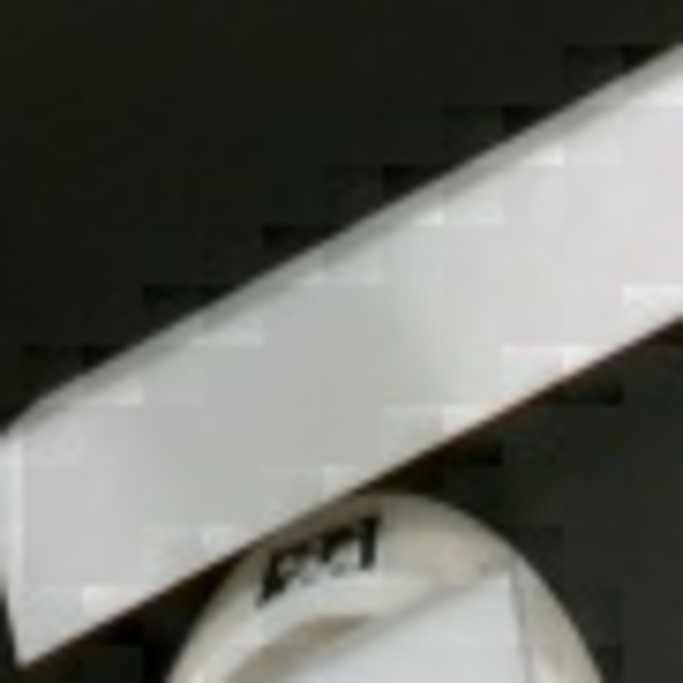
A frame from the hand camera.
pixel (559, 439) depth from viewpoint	0.212 m
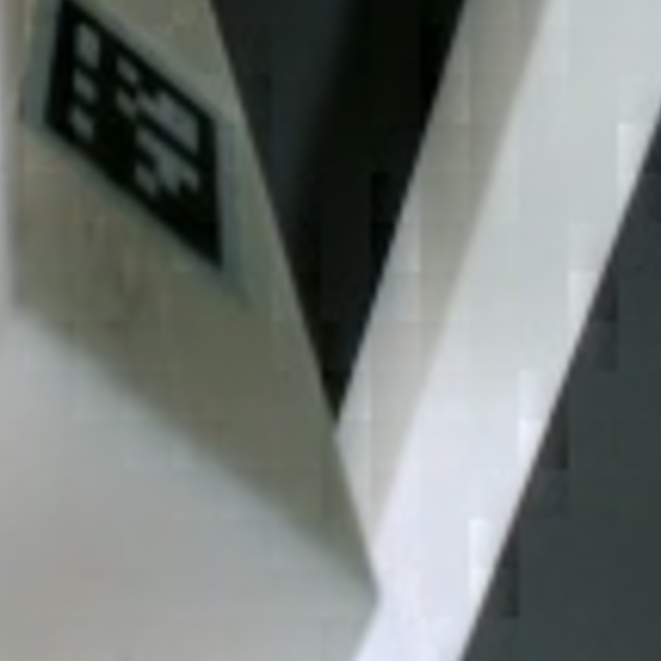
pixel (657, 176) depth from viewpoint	0.188 m
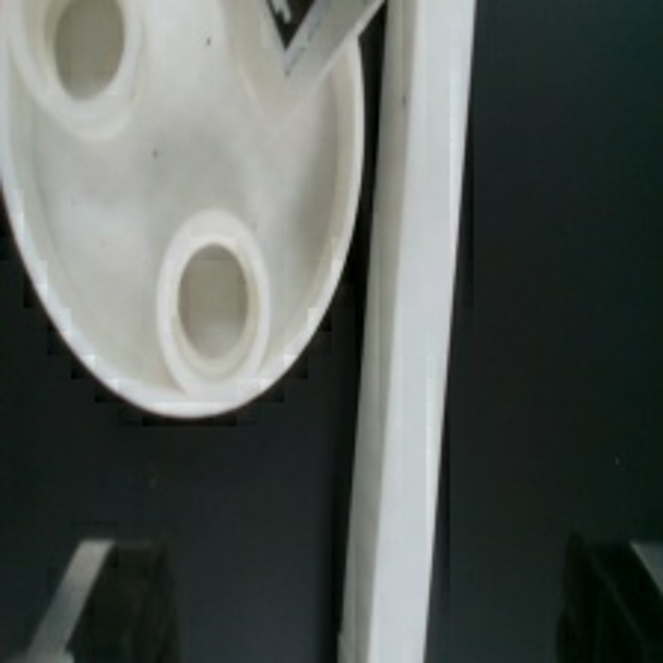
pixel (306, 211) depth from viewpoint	0.165 m
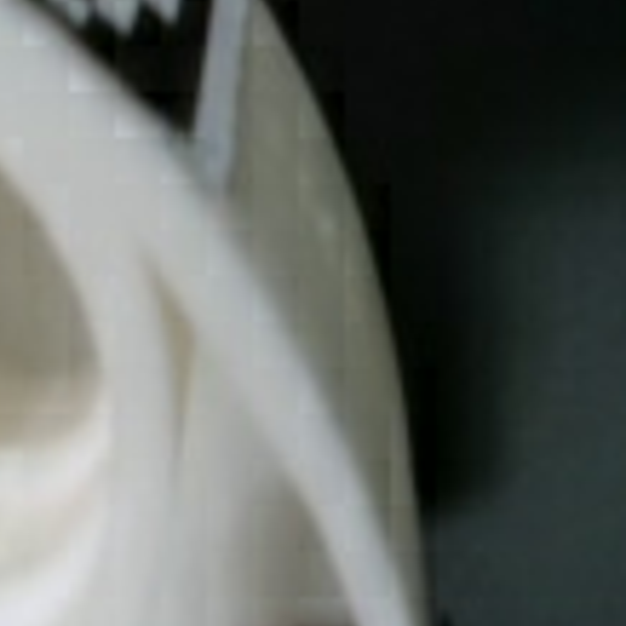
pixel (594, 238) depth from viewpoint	0.088 m
